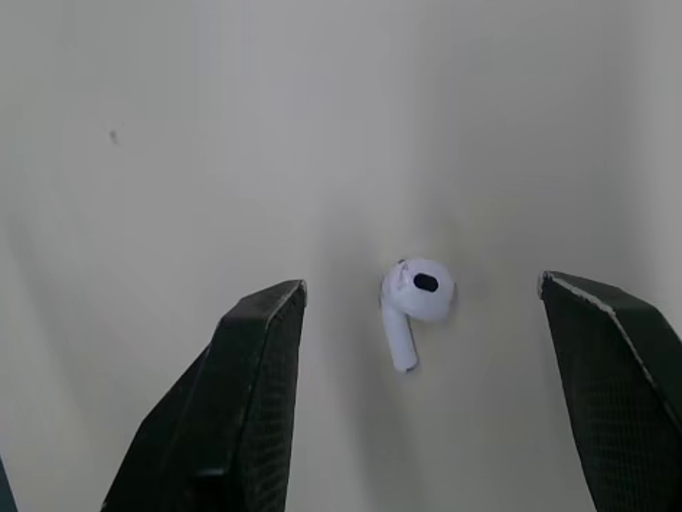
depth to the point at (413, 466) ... 14.5 cm.
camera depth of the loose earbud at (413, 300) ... 13.5 cm.
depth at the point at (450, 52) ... 12.5 cm.
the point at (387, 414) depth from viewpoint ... 14.5 cm.
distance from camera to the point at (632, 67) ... 12.2 cm.
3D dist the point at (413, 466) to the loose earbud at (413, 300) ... 4.5 cm.
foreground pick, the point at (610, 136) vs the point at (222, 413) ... The point at (222, 413).
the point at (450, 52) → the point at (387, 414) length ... 9.1 cm.
